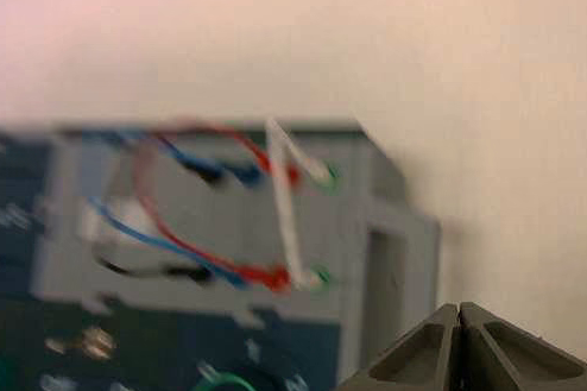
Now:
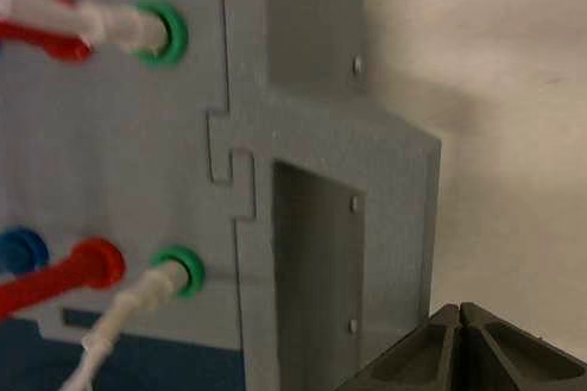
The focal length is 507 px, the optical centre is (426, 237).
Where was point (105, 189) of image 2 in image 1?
[251, 230]
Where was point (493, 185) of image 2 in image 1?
[448, 258]
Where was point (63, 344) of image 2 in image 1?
[210, 315]
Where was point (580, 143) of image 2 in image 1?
[495, 231]
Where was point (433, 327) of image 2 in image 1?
on the gripper
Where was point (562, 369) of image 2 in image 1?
on the gripper
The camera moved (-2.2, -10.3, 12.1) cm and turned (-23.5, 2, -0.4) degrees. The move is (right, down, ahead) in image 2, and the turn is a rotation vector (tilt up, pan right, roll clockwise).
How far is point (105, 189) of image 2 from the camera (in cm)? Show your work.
In image 1: (251, 230)
Lens distortion: small
Without the rotation = (251, 230) rotated by (23.5, -2, 0.4) degrees = (213, 5)
Parallax in y = 5 - 189 = -184 px
Pixels from centre = 5 - 237 = -232 px
Depth = (focal length * move down - pixels from centre * move ahead) / parallax = (507 * (-10.3) - (-232) * 12.1) / (-184) = (-5222.1 - (-2807.2)) / (-184) = -2414.9 / (-184) = 13.1 cm
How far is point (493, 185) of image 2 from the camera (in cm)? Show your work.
In image 1: (448, 258)
Lens distortion: small
Without the rotation = (448, 258) rotated by (23.5, -2, 0.4) degrees = (432, 41)
Parallax in y = 41 - 185 = -144 px
Pixels from centre = 41 - 237 = -196 px
Depth = (focal length * move down - pixels from centre * move ahead) / parallax = (507 * (-10.3) - (-196) * 12.1) / (-144) = (-5222.1 - (-2371.6)) / (-144) = -2850.5 / (-144) = 19.8 cm
